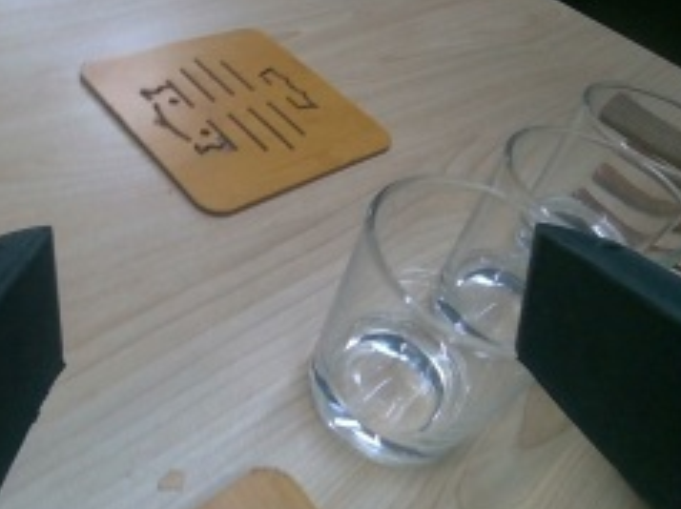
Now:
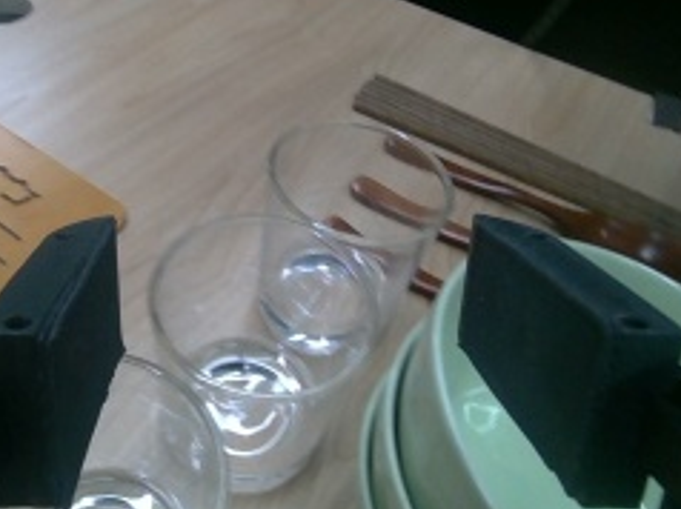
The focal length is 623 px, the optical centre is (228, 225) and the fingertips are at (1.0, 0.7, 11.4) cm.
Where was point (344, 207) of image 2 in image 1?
[590, 188]
